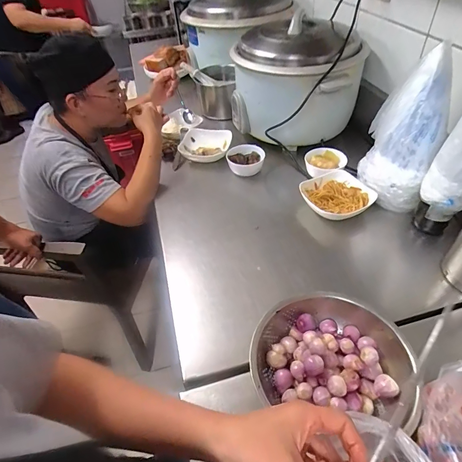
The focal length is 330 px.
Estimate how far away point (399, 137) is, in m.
0.65
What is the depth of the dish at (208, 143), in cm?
102.0
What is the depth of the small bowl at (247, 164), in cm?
94.8
